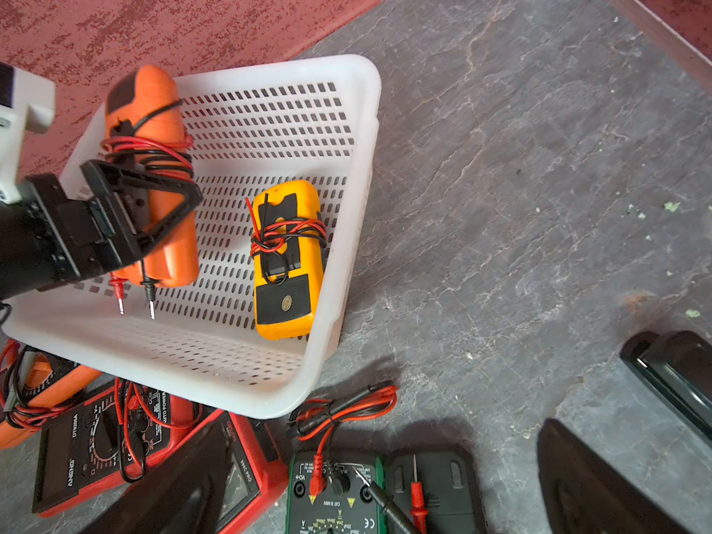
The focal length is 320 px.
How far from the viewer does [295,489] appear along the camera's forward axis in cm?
26.7

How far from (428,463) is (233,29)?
52.5cm

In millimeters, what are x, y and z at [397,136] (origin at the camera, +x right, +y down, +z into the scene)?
(47, -136, 352)

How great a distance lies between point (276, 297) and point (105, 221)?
13.0 centimetres

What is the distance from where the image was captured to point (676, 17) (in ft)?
1.026

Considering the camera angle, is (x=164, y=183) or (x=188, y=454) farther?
(x=164, y=183)

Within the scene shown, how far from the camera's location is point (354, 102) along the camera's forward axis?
0.906 ft

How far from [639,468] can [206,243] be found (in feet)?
1.448

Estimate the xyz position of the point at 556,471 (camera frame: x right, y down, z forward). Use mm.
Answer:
(52, 49, 80)

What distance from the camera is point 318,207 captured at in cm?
32.0

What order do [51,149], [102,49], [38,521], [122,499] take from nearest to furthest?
[122,499], [38,521], [102,49], [51,149]

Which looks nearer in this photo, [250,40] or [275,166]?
[275,166]

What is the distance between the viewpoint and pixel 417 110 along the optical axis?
1.155 feet

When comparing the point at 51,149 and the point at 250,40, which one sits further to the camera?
the point at 51,149

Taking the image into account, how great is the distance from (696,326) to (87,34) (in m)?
0.668

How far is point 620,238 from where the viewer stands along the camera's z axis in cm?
24.4

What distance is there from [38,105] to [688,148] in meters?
0.489

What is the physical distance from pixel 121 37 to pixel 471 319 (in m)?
0.519

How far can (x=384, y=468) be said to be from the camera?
0.808 feet

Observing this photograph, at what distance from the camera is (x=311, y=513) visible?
0.841 ft

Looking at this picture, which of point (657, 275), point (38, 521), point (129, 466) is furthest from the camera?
point (38, 521)

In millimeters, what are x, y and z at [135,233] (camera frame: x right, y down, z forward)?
(-161, -23, 246)

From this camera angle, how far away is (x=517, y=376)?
0.245 metres
